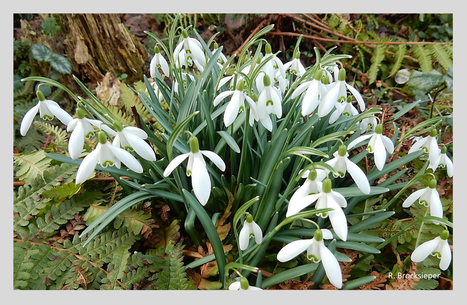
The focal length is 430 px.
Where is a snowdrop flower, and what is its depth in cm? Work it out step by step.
Position in the image: (197, 169)
Edges: (190, 136), (205, 203)
Span in the image = sqrt((205 - 190)^2 + (203 - 136)^2) = 69 px
Real span ≈ 2.7 cm
Depth = focal length * real span / span in the image = 430 * 2.7 / 69 = 16.8 cm
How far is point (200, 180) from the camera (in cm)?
16.7
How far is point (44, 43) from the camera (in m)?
0.392
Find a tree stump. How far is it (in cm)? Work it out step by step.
Position in the image: (101, 46)
Edges: (53, 15), (143, 69)
Span in the image = sqrt((143 - 53)^2 + (69 - 15)^2) = 105 px
Real span ≈ 9.3 cm
Depth = focal length * real span / span in the image = 430 * 9.3 / 105 = 38.1 cm
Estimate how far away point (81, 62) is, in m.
0.381
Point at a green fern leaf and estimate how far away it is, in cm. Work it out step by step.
Position in the image: (33, 194)
Edges: (13, 229), (67, 164)
Span in the image = sqrt((67 - 13)^2 + (229 - 164)^2) = 85 px
Real span ≈ 4.9 cm
Depth = focal length * real span / span in the image = 430 * 4.9 / 85 = 24.8 cm
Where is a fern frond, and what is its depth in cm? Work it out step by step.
Position in the image: (376, 62)
Edges: (370, 83), (382, 44)
Span in the image = sqrt((382 - 370)^2 + (83 - 44)^2) = 41 px
Real span ≈ 3.8 cm
Depth = focal length * real span / span in the image = 430 * 3.8 / 41 = 39.9 cm
